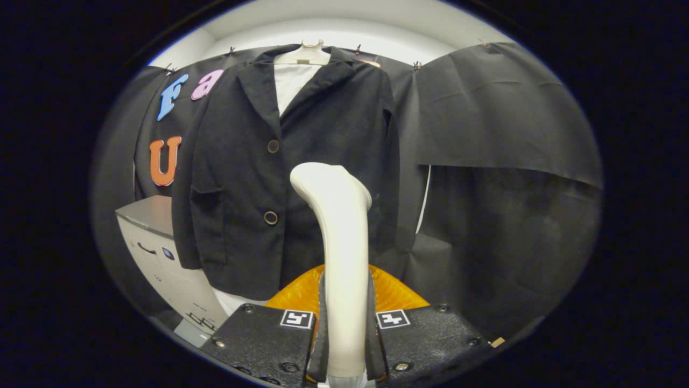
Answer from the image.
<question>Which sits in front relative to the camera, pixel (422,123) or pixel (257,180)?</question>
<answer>pixel (257,180)</answer>
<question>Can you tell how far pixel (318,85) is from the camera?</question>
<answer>roughly 23.7cm</answer>
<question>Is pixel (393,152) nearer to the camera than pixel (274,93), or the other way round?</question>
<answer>pixel (274,93)</answer>
